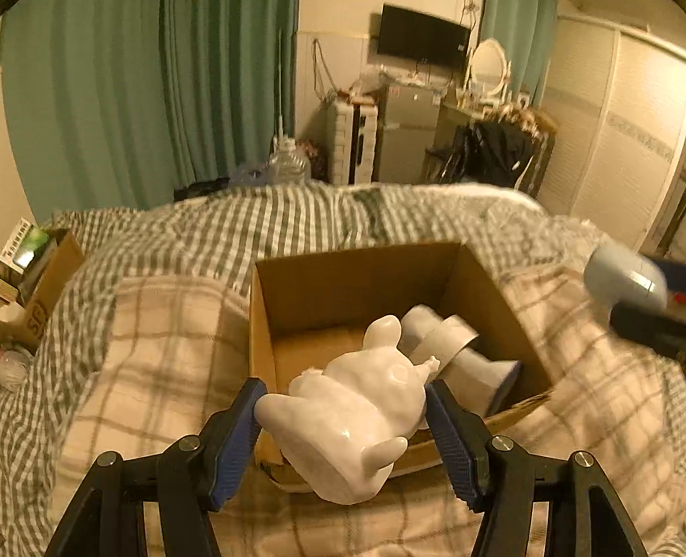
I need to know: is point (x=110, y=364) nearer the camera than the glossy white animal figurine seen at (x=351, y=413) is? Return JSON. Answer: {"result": false}
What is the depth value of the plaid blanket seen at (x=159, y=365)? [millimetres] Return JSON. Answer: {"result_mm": 223}
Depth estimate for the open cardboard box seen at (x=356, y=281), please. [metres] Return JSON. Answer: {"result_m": 0.294}
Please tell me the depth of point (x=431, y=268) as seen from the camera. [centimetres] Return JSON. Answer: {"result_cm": 29.9}
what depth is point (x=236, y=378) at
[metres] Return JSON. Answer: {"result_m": 0.243}
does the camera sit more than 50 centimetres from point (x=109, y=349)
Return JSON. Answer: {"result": false}
